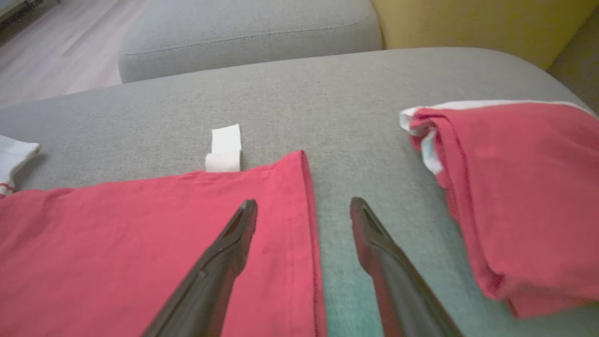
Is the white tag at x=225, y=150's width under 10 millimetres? No
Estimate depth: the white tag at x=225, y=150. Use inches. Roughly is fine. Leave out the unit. 8
